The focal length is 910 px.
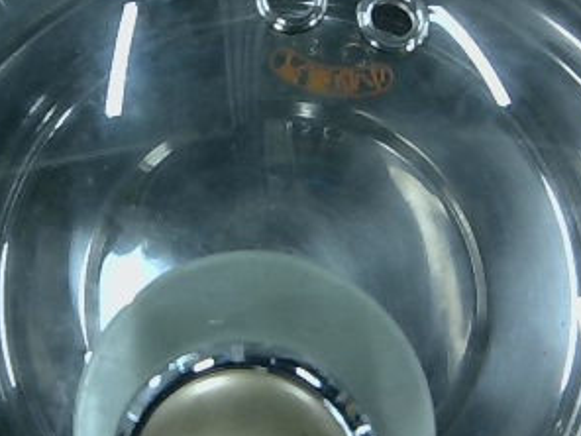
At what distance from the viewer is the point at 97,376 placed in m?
0.17

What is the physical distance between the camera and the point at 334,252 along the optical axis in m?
0.30

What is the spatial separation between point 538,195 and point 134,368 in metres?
0.15

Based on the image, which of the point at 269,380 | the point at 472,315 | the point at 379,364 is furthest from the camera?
the point at 472,315

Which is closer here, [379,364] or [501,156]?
[379,364]

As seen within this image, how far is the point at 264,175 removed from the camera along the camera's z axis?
0.30 m

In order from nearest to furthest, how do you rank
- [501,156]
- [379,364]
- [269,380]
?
[269,380]
[379,364]
[501,156]

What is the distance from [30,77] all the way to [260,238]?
0.10m

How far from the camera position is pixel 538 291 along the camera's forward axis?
0.938 ft

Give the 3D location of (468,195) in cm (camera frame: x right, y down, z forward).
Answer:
(5.5, -0.7, 29.0)

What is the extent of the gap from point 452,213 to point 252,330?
0.15m

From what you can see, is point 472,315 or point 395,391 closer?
point 395,391

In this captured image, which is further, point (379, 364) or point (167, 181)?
point (167, 181)

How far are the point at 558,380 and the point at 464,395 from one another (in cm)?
3.3

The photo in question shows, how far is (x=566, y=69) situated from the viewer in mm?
228

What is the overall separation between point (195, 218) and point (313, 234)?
0.128 feet

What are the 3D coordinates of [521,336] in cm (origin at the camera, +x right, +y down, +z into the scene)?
(7.1, 3.6, 29.4)

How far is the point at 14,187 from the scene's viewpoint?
0.855 feet

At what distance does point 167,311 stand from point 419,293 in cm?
14.8

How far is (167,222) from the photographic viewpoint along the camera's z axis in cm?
29.8

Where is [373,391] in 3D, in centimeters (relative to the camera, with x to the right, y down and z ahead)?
(1.5, 3.1, 16.8)

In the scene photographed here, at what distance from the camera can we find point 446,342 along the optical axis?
0.31m

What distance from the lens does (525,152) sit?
266 millimetres
